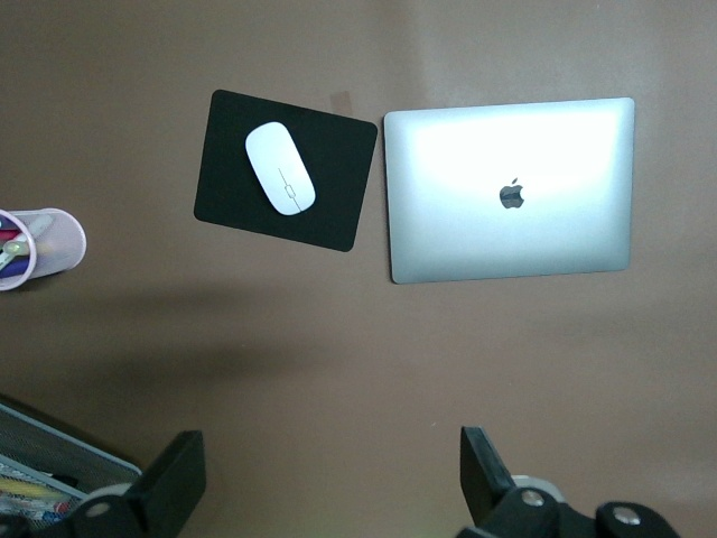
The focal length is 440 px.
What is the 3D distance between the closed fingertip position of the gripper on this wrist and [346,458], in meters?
0.48

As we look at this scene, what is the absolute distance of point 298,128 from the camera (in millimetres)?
531

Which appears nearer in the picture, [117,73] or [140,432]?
[117,73]

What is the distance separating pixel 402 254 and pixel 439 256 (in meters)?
0.05

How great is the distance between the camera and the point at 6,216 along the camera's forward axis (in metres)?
0.46

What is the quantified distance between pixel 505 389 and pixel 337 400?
0.750 ft

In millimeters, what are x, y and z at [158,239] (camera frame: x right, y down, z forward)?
(-261, -44, 555)

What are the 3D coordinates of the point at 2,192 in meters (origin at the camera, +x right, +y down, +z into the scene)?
(-0.454, -0.103, 0.545)

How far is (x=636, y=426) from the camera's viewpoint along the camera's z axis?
1.951ft

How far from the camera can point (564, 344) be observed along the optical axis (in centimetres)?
57.5

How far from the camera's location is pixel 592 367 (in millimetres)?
581

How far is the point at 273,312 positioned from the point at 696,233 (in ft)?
1.81

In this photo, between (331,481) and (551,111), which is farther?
(331,481)

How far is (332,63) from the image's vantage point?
51.8 cm

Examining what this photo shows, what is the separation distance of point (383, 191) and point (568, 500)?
20.01 inches

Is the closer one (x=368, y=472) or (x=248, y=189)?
(x=248, y=189)

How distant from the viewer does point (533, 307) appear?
56.7 cm

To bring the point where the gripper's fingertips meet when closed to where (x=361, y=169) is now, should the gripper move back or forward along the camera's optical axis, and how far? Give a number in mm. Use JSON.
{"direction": "forward", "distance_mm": 375}

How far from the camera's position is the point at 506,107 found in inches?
20.52

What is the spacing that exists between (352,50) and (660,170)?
408 millimetres

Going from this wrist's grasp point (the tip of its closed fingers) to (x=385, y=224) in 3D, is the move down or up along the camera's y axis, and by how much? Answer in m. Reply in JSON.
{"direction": "up", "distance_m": 0.124}

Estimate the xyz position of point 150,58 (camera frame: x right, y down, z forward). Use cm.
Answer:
(-25.4, -25.9, 51.8)

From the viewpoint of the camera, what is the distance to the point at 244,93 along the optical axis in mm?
524

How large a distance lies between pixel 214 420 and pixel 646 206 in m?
0.64

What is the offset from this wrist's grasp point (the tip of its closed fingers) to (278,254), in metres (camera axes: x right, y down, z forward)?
(-0.097, -0.086, 0.393)
